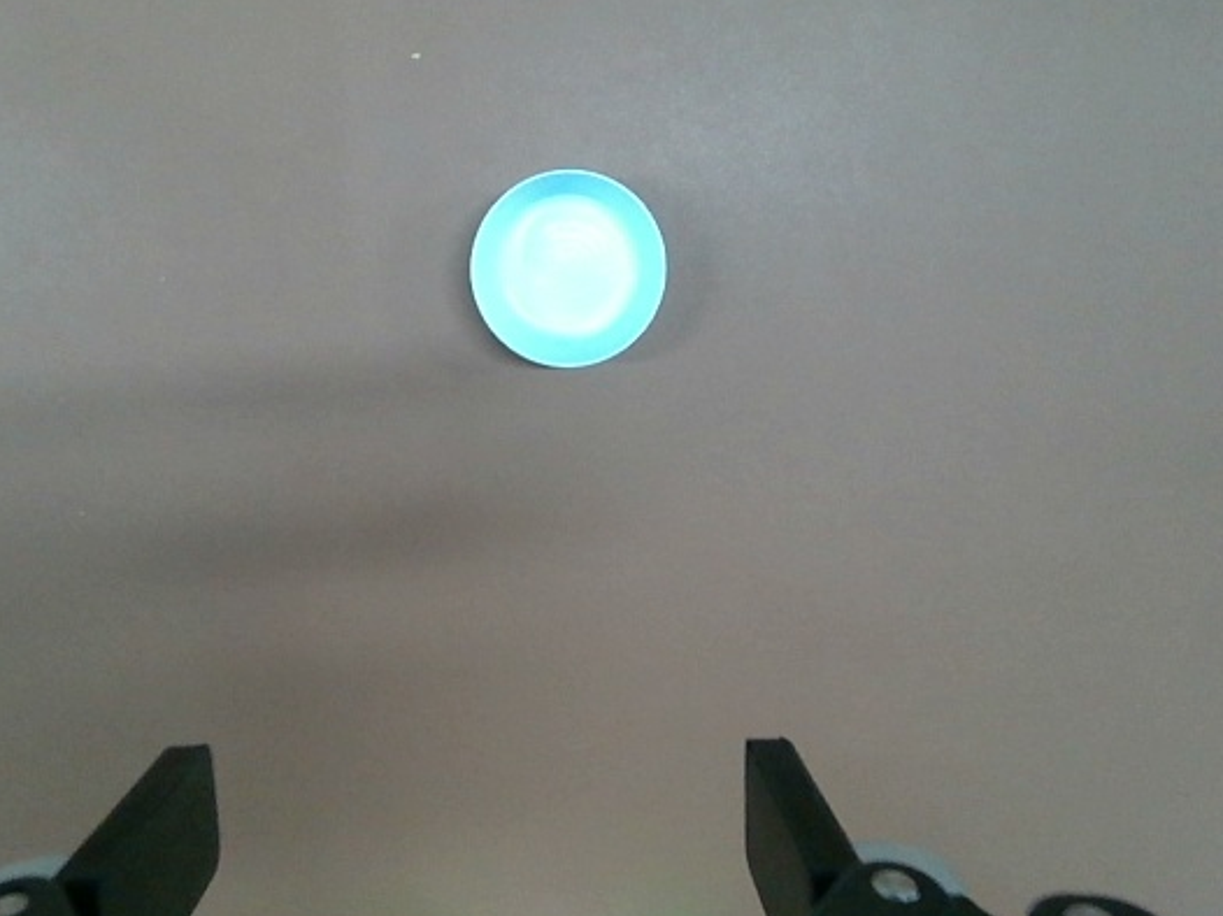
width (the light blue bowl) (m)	0.12
